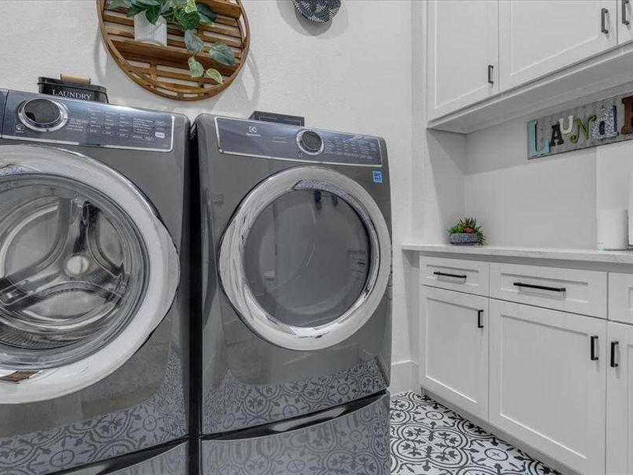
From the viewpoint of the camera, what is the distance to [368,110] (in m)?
2.19

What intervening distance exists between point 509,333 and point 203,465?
1.26 metres

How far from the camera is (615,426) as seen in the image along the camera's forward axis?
48.1 inches

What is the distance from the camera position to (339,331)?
3.90ft

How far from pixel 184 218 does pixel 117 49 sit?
1111 millimetres

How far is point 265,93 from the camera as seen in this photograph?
1959mm

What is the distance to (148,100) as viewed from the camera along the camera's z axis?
5.72 ft

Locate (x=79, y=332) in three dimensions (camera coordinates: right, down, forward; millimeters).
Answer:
(-579, 231, 957)

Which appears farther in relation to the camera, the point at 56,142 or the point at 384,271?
the point at 384,271

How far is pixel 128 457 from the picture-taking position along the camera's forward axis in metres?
0.97

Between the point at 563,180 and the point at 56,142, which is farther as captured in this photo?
the point at 563,180

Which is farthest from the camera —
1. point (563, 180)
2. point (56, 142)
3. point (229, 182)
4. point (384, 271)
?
point (563, 180)

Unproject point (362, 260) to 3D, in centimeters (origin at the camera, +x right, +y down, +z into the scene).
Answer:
(15, 8, 126)

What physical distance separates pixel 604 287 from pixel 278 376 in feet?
3.65

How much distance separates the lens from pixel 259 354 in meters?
1.08

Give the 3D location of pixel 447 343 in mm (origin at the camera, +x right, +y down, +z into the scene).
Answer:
(663, 534, 1918)

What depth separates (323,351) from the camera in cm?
117

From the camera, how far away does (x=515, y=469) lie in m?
1.47

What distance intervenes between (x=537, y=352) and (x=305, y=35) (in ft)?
6.13

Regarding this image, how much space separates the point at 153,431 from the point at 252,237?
0.56 meters

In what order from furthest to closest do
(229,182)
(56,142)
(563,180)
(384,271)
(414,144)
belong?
(414,144) → (563,180) → (384,271) → (229,182) → (56,142)

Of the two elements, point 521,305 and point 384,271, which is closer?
point 384,271

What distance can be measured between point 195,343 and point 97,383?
242 millimetres
